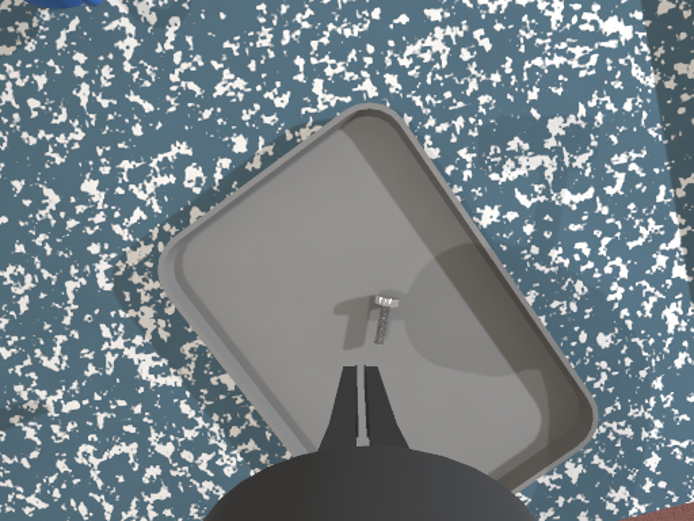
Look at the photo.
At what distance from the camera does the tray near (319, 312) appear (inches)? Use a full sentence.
Seen from the camera, the tray near (319, 312) lies at a depth of 8.7 inches.
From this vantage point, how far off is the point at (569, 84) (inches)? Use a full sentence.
Measured from the camera, the point at (569, 84) is 8.5 inches away.
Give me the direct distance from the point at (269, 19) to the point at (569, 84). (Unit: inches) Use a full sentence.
The direct distance between the point at (269, 19) and the point at (569, 84) works out to 7.3 inches.
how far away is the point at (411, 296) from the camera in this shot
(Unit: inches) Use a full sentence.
The point at (411, 296) appears at a camera distance of 8.7 inches.
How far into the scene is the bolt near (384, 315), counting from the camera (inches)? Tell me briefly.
The bolt near (384, 315) is at a depth of 8.3 inches.
